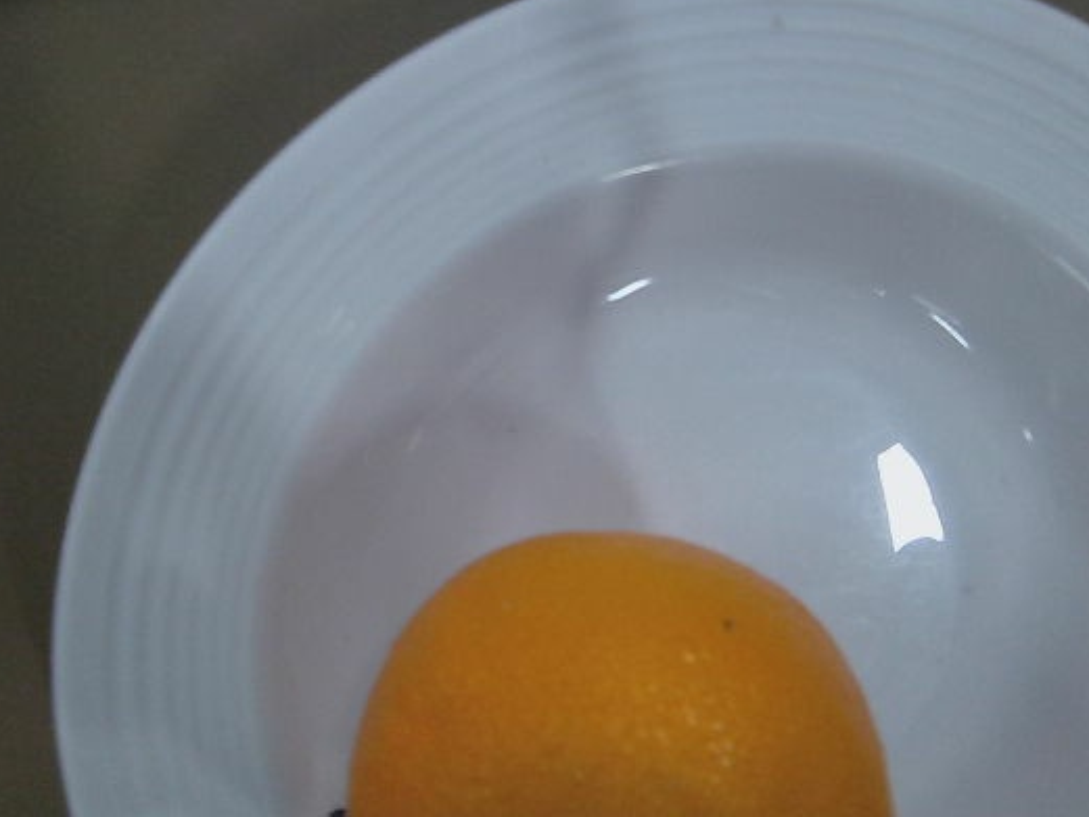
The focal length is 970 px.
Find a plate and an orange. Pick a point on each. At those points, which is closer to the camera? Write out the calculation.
Plate: at (793, 262), depth ≈ 17.1 cm
Orange: at (588, 671), depth ≈ 12.9 cm
Comparison: 12.9 < 17.1
Closer: orange
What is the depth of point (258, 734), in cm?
15.2
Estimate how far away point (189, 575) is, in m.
0.146
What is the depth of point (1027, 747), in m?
0.172
